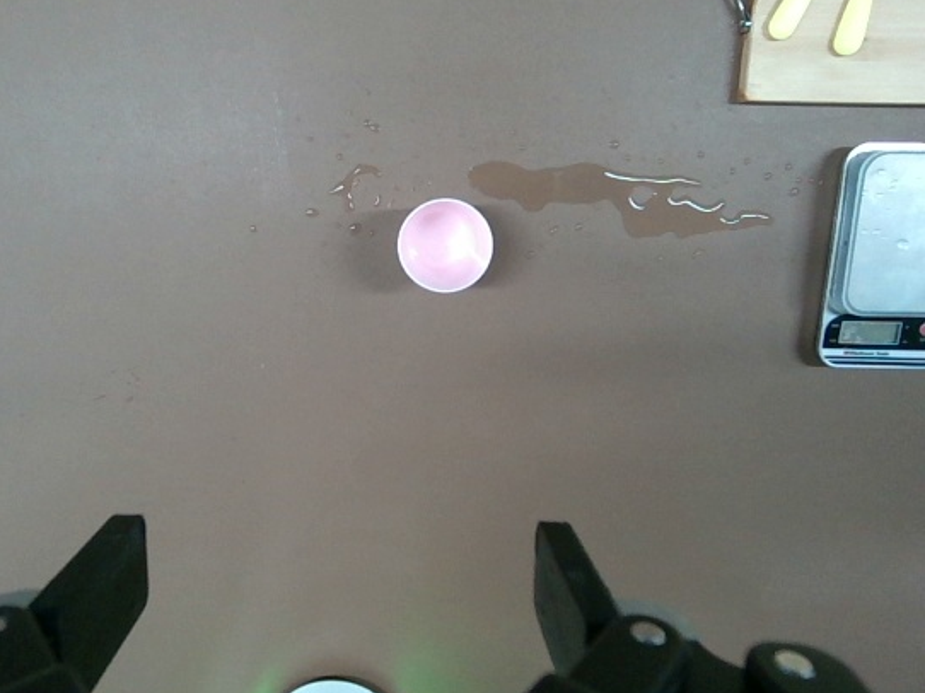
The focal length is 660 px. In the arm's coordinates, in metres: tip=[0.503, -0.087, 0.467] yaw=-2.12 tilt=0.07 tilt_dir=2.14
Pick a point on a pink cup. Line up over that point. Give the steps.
Pink cup: pixel (444, 239)
Where the gripper would land: (389, 296)
Error right in the image ≈ 0.049 m
Error up in the image ≈ 0.056 m
Image right, in the arm's axes = (cos(yaw), sin(yaw)) = (cos(-2.12), sin(-2.12)) = (-0.522, -0.853)
Image up, in the arm's axes = (-sin(yaw), cos(yaw)) = (0.853, -0.522)
Move = error right · image right + error up · image up = 0.049 · (-0.522, -0.853) + 0.056 · (0.853, -0.522) = (0.022, -0.071) m
Goal = tip + move = (0.503, -0.087) + (0.022, -0.071) = (0.525, -0.158) m
Distance to move = √(0.022² + (-0.071)²) = 0.074 m
Lined up before the move (within 0.02 m)? 0.074 ≥ 0.02, so no
